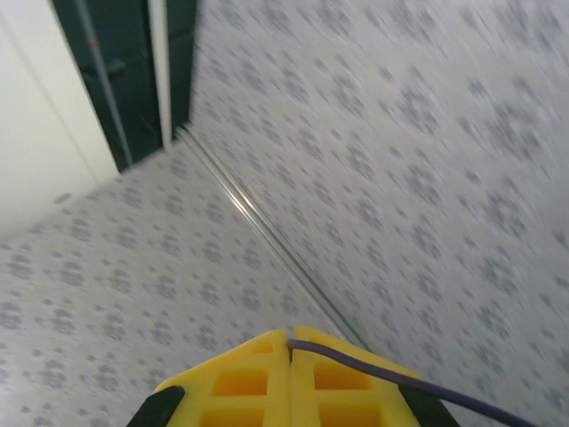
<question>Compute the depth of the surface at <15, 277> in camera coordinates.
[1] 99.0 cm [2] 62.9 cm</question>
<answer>2</answer>
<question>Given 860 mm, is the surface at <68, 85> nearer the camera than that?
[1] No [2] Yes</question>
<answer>1</answer>
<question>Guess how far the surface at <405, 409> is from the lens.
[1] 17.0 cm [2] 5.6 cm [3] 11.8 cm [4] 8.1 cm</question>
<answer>2</answer>
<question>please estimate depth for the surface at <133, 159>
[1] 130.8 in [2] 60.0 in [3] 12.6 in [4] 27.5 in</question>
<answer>1</answer>
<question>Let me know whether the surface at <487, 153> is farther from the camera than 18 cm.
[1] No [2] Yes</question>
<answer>2</answer>
